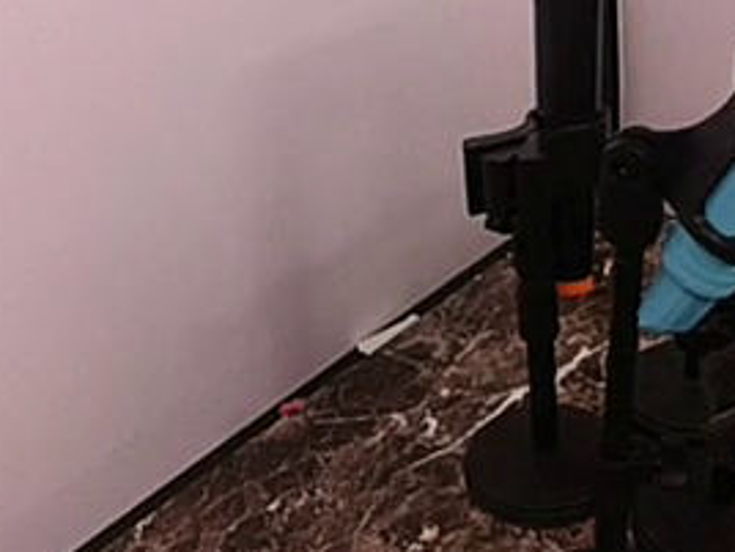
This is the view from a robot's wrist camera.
Question: I'm wondering how far pixel x=456, y=498 is from pixel x=536, y=262. In inches, please. Digits only.
Answer: 6.9

Question: is pixel x=536, y=262 more distant from the lens than pixel x=407, y=289
Answer: no

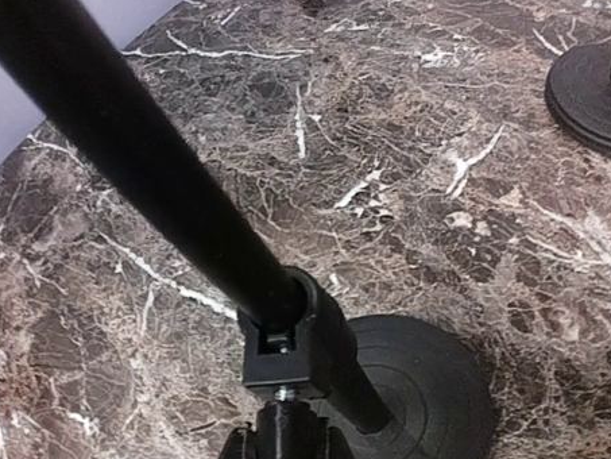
Question: I'm wondering how far pixel x=590, y=270 is from pixel x=282, y=359. In inches, please. Digits only.
Answer: 8.2

Question: is pixel x=533, y=39 more distant from the lens than pixel x=345, y=394
Answer: yes

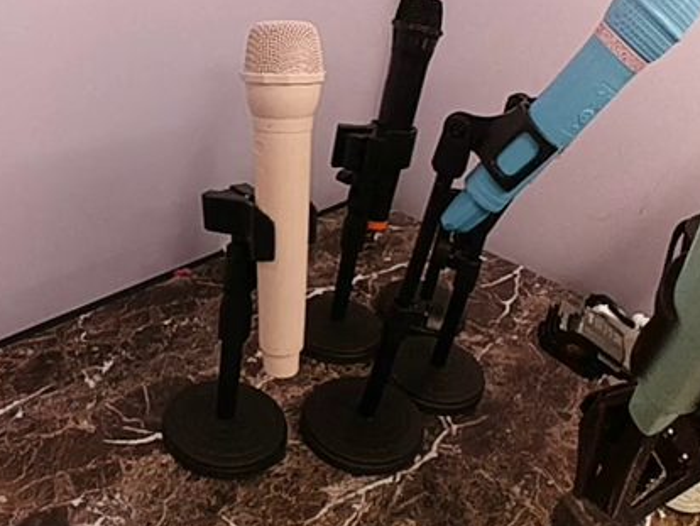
Question: I'm wondering how far pixel x=207, y=312 is from pixel x=281, y=455. In inches, please. Digits only.
Answer: 8.7

Question: is pixel x=281, y=455 more distant from the lens than pixel x=141, y=107
Answer: no

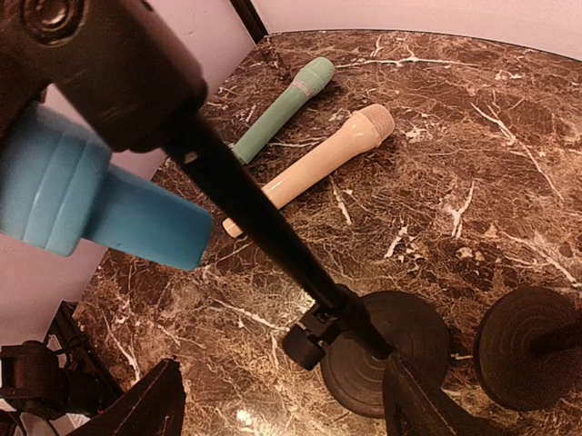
Question: I'm wondering how far pixel x=301, y=219 is from pixel x=268, y=174. In inches, please. Digits only.
Answer: 3.5

Question: is pixel x=283, y=386 more distant from the lens than pixel x=301, y=219
Answer: no

